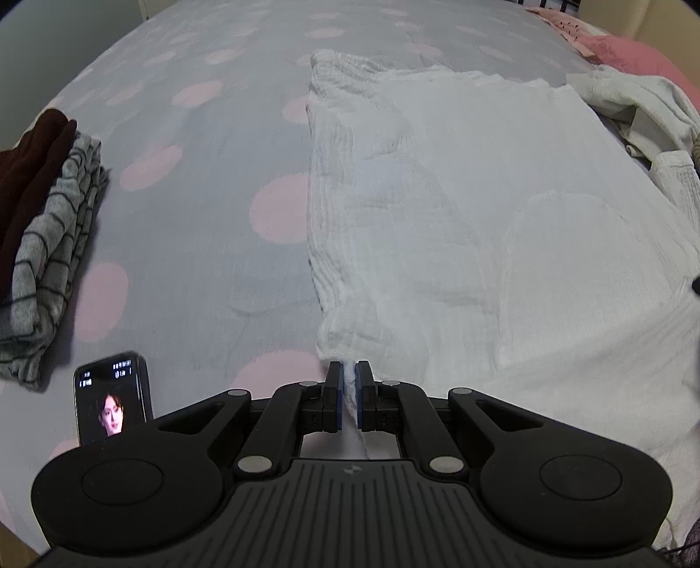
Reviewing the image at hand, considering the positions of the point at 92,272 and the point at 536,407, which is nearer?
the point at 536,407

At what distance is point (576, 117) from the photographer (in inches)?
14.55

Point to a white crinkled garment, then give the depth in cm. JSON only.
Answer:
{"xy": [460, 209], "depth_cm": 25.6}

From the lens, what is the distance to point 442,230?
9.66 inches

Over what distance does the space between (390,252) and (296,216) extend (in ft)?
0.259

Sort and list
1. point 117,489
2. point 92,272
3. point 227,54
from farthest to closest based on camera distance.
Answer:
point 227,54
point 92,272
point 117,489

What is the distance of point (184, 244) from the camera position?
0.236 metres

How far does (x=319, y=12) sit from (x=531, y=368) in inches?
30.99

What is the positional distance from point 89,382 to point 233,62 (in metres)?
0.478

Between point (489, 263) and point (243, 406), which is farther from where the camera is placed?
point (489, 263)

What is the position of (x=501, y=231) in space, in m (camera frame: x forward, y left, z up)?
(0.248, -0.123, 0.051)

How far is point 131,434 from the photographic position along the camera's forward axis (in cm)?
6.1

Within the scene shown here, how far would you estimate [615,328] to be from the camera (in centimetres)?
21.4

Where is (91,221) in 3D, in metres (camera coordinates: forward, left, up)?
(0.247, 0.262, 0.072)

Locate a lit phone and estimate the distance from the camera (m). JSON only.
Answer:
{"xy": [111, 398], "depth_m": 0.176}

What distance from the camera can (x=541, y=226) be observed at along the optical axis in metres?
0.256

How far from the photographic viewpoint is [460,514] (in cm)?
4.6

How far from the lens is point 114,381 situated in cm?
18.1
